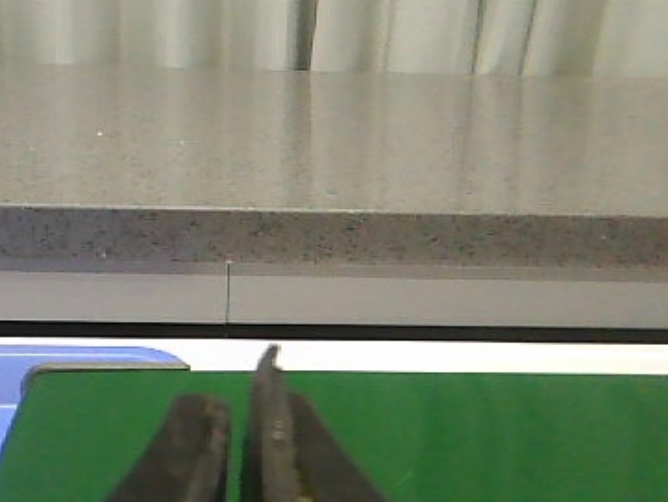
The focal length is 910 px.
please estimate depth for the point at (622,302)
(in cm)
approximately 65 cm

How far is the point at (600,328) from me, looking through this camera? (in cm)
approximately 66 cm

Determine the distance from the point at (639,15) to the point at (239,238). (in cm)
approximately 82 cm

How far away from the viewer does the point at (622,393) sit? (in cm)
approximately 44 cm

